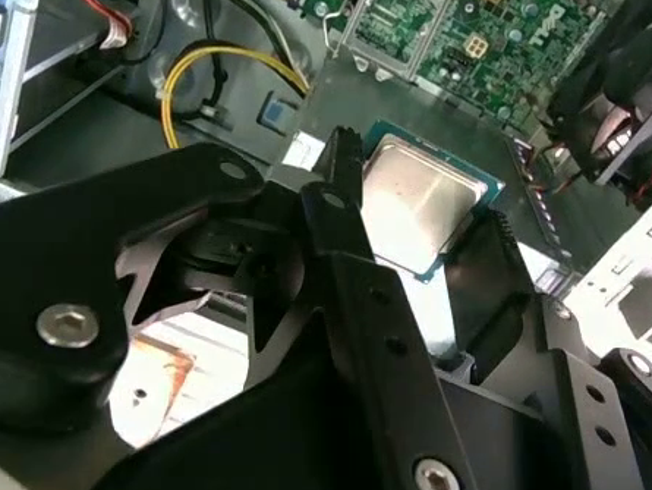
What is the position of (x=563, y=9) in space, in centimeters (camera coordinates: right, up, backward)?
(14.0, 13.9, -33.0)

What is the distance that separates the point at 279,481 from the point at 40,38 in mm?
277

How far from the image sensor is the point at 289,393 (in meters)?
0.074

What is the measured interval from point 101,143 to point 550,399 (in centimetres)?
32.0

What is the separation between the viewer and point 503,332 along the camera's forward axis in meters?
0.122

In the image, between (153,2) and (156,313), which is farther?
(153,2)

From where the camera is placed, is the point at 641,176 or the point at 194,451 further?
the point at 641,176

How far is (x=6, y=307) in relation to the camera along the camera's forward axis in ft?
0.218

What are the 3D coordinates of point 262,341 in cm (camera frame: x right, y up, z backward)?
(-1.1, -1.8, -10.8)

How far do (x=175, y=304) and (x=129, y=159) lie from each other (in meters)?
0.272

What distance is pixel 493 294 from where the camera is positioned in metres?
0.130

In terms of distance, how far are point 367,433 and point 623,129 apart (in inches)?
9.45

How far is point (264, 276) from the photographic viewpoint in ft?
0.367

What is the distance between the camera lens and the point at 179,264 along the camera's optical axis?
10.7 centimetres

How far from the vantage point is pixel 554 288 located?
0.265 metres

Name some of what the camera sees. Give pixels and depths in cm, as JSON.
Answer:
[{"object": "black fan", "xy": [649, 52], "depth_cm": 24.1}, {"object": "cpu", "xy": [419, 203], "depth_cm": 14.9}]

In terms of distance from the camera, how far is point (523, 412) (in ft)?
0.290

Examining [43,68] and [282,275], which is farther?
[43,68]
